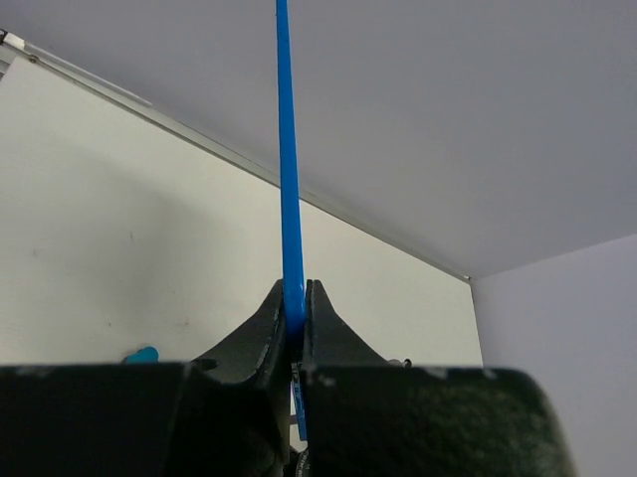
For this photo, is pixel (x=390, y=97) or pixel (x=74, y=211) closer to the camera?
pixel (x=74, y=211)

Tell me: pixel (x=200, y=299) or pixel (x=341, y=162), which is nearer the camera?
pixel (x=200, y=299)

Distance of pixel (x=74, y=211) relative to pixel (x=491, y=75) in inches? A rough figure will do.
23

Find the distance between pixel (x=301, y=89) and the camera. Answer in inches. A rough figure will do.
23

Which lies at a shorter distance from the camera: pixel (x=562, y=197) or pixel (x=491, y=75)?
pixel (x=491, y=75)

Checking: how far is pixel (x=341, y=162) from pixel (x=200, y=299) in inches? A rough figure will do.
14

